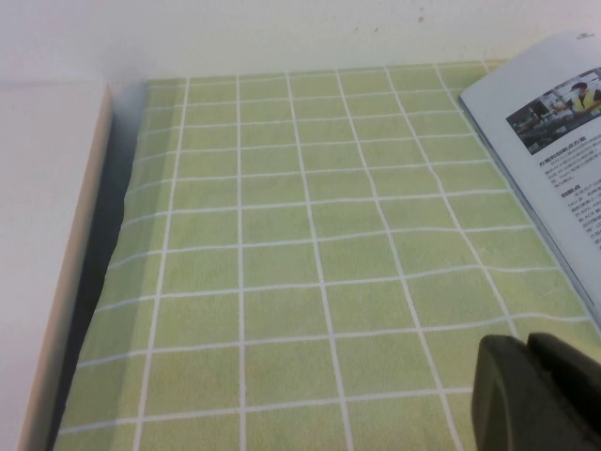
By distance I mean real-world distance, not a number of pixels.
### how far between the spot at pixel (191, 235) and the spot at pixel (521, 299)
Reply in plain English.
The direct distance between the spot at pixel (191, 235) and the spot at pixel (521, 299) works out to 219 mm.

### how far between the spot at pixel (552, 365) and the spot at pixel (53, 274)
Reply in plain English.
The direct distance between the spot at pixel (552, 365) and the spot at pixel (53, 274) works out to 340 mm.

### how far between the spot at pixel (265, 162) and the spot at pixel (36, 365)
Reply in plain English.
The direct distance between the spot at pixel (265, 162) and the spot at pixel (36, 365) works out to 233 mm.

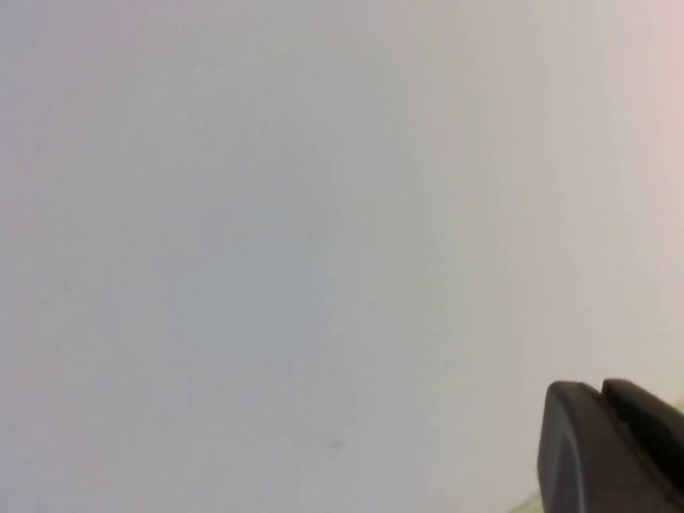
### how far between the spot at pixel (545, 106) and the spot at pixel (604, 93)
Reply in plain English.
The direct distance between the spot at pixel (545, 106) and the spot at pixel (604, 93) works out to 72 mm.

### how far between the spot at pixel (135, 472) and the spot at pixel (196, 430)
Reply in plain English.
The direct distance between the spot at pixel (135, 472) and the spot at pixel (196, 430) works out to 60 mm.

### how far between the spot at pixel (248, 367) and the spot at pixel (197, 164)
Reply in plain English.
The direct distance between the spot at pixel (248, 367) and the spot at pixel (197, 164) works out to 185 mm.

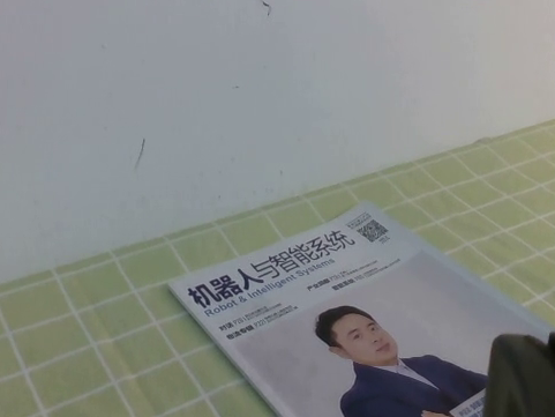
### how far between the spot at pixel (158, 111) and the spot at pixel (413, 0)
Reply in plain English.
The direct distance between the spot at pixel (158, 111) and the spot at pixel (413, 0) works out to 270 mm.

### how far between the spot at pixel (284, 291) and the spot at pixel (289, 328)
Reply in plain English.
The direct distance between the spot at pixel (284, 291) and the spot at pixel (289, 328) works out to 46 mm.

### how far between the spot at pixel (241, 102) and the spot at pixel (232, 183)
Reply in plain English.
The direct distance between the spot at pixel (241, 102) and the spot at pixel (232, 183) works out to 85 mm.

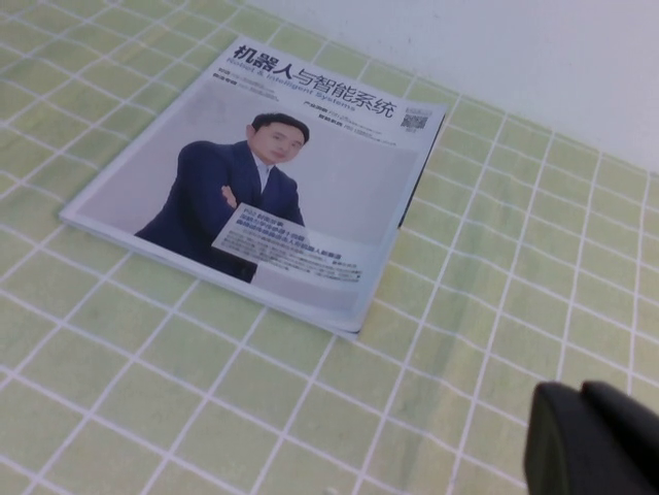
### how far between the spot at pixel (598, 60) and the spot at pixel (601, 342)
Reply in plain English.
The direct distance between the spot at pixel (598, 60) and the spot at pixel (601, 342) works out to 264 mm.

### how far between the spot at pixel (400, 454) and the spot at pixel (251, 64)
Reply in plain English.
The direct distance between the spot at pixel (400, 454) and the spot at pixel (251, 64) works out to 378 mm.

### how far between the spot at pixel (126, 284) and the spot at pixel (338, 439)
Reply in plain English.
The direct distance between the spot at pixel (126, 284) and the spot at pixel (338, 439) works out to 164 mm.

